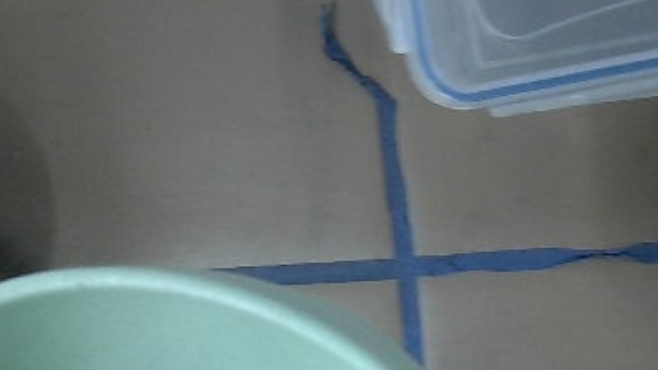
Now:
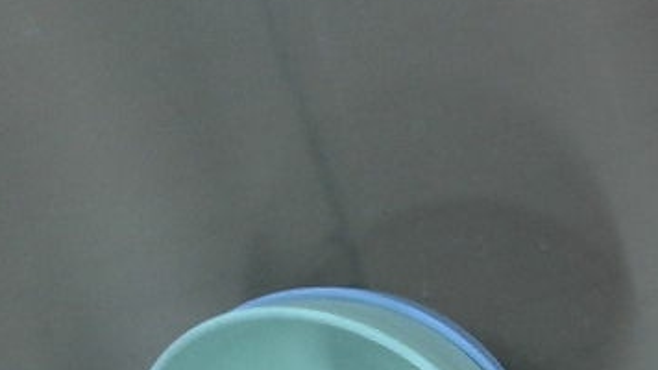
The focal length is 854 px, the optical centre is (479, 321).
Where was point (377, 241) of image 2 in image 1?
out of view
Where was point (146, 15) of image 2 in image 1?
out of view
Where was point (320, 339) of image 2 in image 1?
out of view
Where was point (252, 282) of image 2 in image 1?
out of view
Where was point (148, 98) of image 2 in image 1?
out of view
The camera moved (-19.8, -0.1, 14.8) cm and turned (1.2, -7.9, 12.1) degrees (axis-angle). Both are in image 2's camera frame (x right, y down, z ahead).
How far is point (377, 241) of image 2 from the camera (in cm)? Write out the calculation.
In image 1: out of view, so can't triangulate
Depth by eye ≈ 30.5 cm
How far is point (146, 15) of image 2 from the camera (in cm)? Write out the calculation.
In image 1: out of view, so can't triangulate
Depth by eye ≈ 30.2 cm
